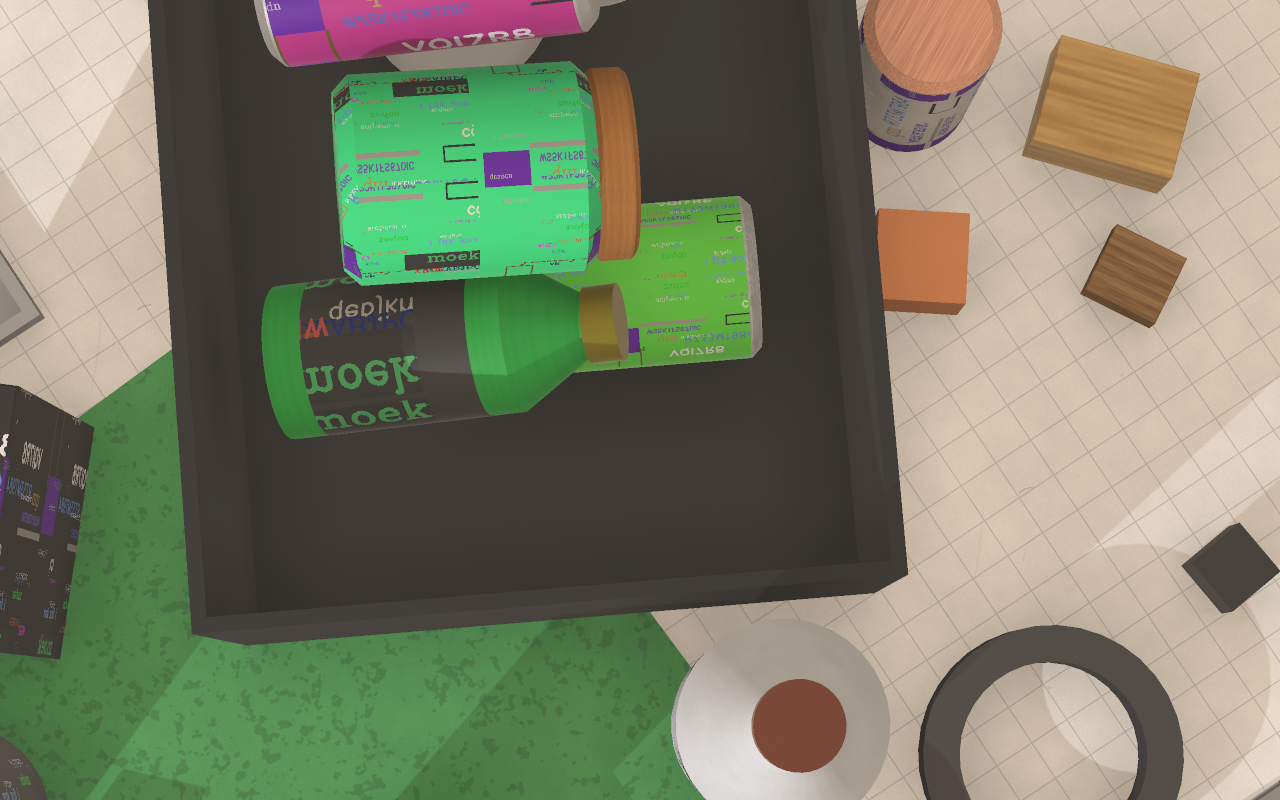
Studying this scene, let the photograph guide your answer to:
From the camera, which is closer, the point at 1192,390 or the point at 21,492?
the point at 21,492

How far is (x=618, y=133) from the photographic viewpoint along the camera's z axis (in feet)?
3.950

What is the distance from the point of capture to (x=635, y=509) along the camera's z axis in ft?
4.450

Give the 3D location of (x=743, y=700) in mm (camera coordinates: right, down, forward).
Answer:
(35, 103, 1120)

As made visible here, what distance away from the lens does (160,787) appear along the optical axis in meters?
1.348

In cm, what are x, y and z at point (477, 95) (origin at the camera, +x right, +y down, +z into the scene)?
(-6.0, -11.2, 120.4)

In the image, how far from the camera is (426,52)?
130.2 cm

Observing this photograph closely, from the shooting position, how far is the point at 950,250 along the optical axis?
4.377 feet

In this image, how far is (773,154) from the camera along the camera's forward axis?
4.499ft

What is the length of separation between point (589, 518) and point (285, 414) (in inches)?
6.15

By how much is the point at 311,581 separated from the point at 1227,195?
0.415 metres

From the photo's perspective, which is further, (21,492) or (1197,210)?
(1197,210)

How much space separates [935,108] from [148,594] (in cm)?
38.1

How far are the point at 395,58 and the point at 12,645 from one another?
291mm

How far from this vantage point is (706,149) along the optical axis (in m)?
1.371

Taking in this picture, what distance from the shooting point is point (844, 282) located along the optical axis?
130.3 cm
